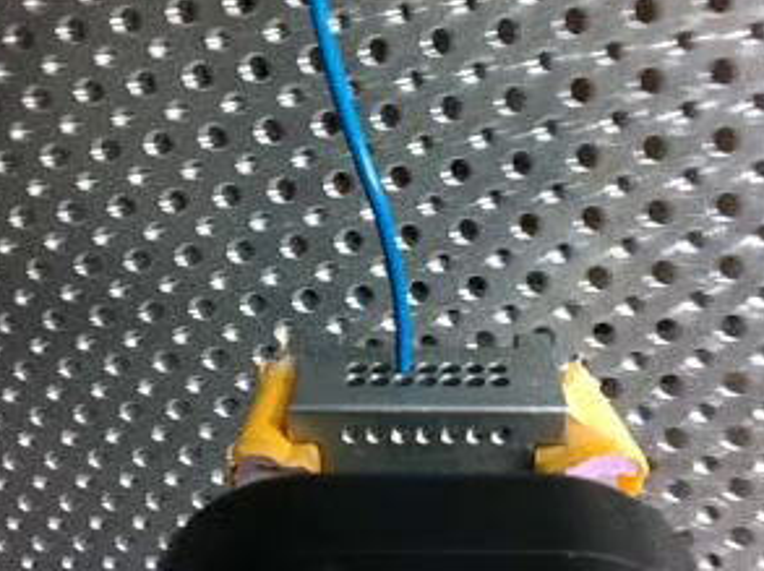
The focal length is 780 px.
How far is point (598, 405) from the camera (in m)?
0.132
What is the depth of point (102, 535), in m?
0.329
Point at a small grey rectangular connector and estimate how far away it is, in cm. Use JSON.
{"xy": [462, 415], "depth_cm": 12.3}
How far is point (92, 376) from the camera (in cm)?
30.3
